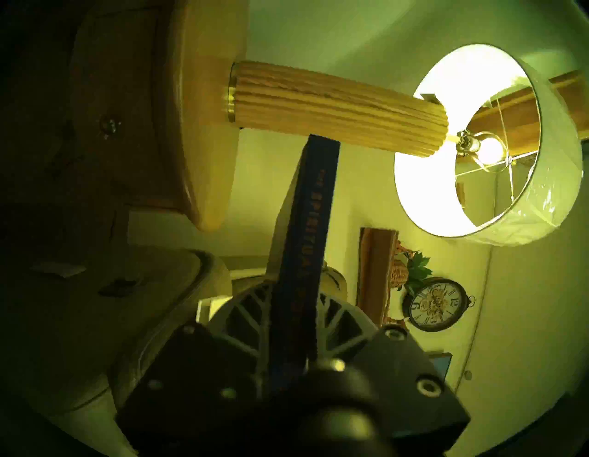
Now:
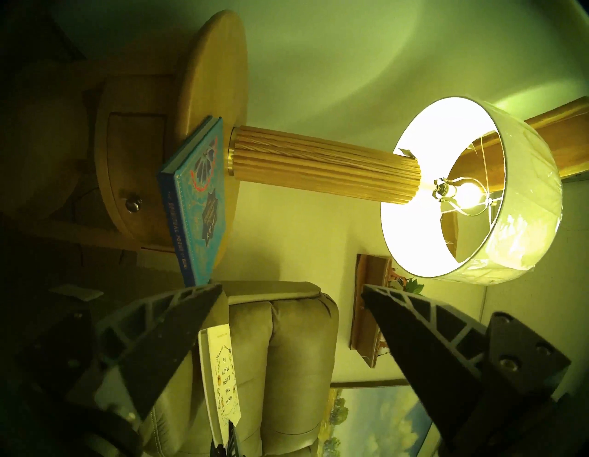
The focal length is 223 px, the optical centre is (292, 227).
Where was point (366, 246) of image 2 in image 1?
[370, 219]
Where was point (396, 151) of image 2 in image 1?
[417, 96]
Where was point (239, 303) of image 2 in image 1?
[242, 278]
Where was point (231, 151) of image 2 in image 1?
[232, 89]
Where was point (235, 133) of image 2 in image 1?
[237, 68]
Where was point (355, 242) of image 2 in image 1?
[359, 215]
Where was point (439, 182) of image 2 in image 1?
[463, 134]
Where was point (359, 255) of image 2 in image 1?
[363, 229]
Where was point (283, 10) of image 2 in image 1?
out of view
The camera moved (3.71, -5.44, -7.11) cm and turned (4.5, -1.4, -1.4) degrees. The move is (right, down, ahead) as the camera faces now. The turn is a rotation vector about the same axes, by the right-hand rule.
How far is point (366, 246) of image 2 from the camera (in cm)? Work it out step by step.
In image 1: (370, 219)
Lens distortion: small
With the camera's turn undone = (370, 219) rotated by (-4.5, 1.4, 1.4) degrees = (376, 239)
Parallax in x = 376 - 366 = 10 px
Pixels from centre = 376 - 292 = 84 px
Depth = (focal length * move right - pixels from centre * move ahead) / parallax = (223 * 3.71 - 84 * (-7.11)) / 10 = (827.33 - (-597.24)) / 10 = 1424.57 / 10 = 142.5 cm
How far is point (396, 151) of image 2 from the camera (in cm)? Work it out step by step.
In image 1: (417, 96)
Lens distortion: too large to triangulate
Estimated depth ≈ 54.6 cm
